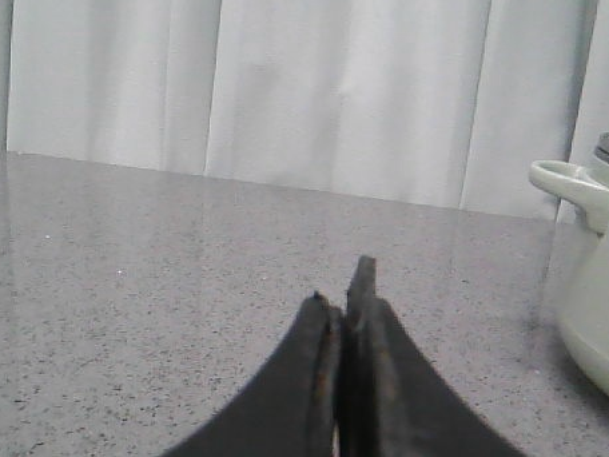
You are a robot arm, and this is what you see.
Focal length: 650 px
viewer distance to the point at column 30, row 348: 0.377 m
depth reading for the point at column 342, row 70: 0.770 m
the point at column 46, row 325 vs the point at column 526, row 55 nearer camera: the point at column 46, row 325
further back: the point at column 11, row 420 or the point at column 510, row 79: the point at column 510, row 79
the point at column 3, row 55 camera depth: 0.817 m
